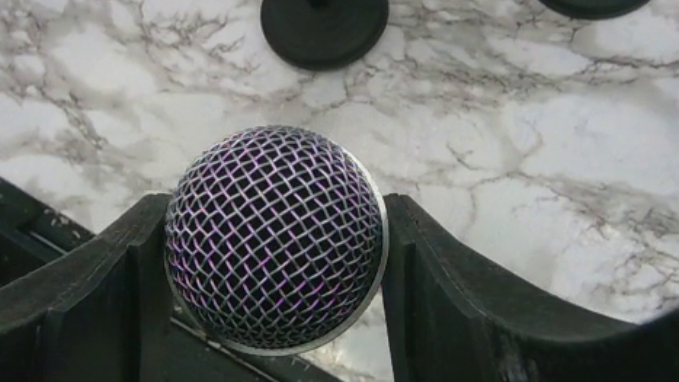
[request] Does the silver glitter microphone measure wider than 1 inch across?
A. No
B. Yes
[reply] B
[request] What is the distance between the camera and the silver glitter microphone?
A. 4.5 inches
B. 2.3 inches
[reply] A
